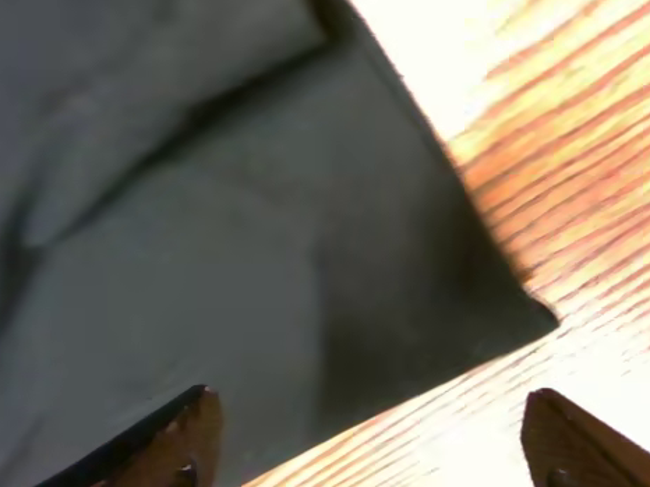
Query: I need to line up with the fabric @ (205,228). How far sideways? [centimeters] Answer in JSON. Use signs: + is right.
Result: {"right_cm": -5.9}
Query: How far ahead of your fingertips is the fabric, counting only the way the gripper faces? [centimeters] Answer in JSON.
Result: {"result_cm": 7.7}
